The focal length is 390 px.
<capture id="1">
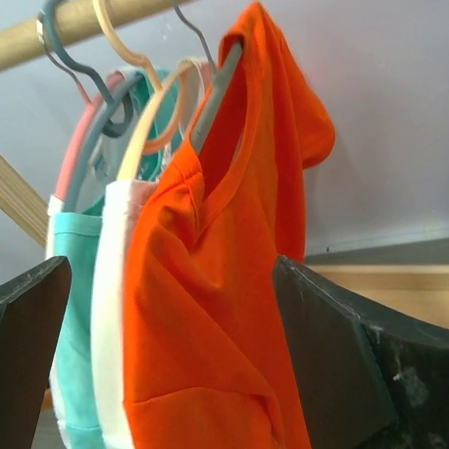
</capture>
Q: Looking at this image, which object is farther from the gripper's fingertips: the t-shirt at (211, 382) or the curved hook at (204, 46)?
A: The curved hook.
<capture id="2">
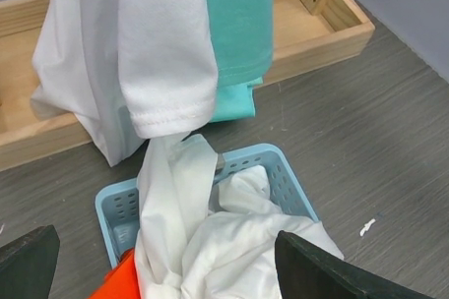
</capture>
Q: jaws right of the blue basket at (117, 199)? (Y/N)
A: Y.
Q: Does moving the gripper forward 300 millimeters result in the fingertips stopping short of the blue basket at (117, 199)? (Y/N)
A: N.
